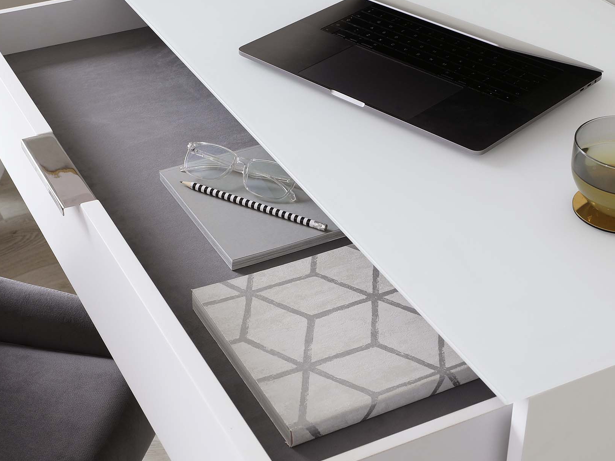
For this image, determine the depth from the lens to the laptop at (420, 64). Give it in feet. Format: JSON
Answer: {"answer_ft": 4.8}
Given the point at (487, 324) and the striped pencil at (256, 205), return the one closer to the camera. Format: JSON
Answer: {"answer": "point at (487, 324)"}
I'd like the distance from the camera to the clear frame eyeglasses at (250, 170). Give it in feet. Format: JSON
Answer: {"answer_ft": 5.0}
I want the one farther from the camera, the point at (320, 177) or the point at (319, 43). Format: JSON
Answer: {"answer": "point at (319, 43)"}
